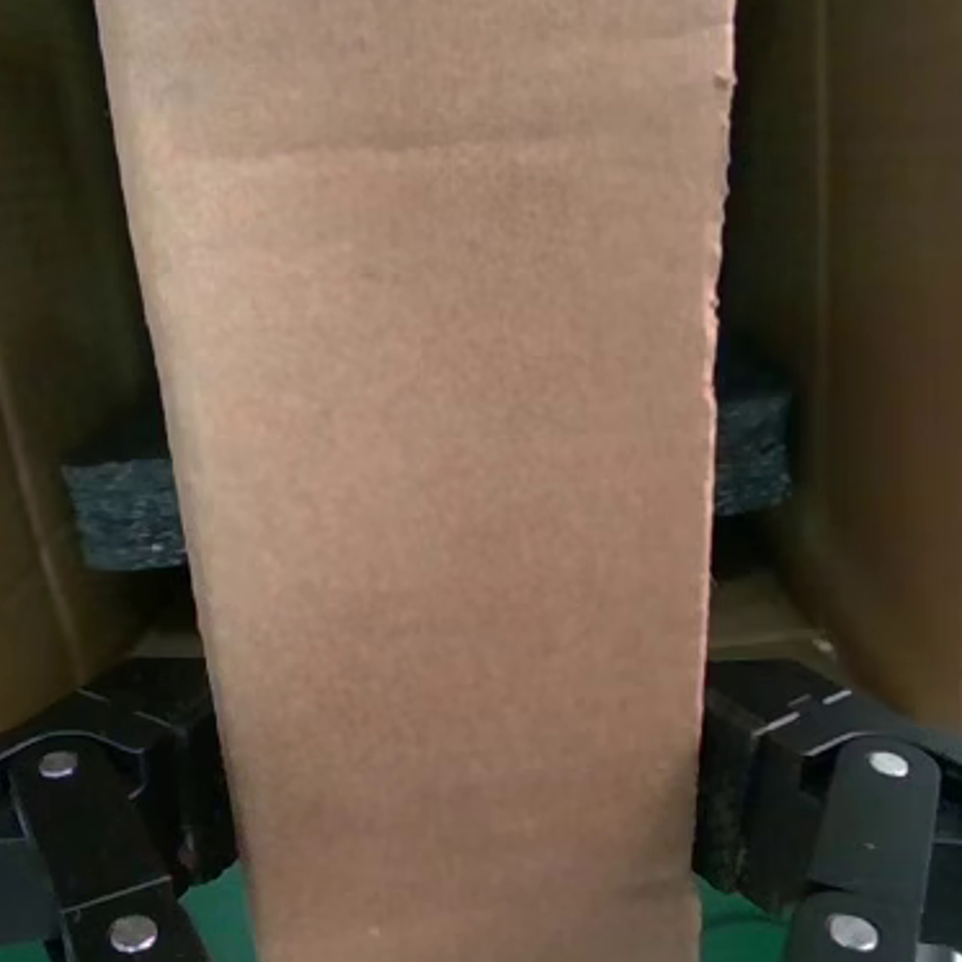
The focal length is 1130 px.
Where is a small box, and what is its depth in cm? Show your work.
Position in the image: (426, 457)
Endpoints: (186, 522), (707, 522)
Apparent span = 707 - 186 = 521 px
Real span ≈ 5.5 cm
Depth = focal length × real span / apparent span = 1130 × 5.5 / 521 = 11.9 cm
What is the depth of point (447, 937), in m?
0.137
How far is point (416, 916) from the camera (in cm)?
13.6
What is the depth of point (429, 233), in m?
0.106
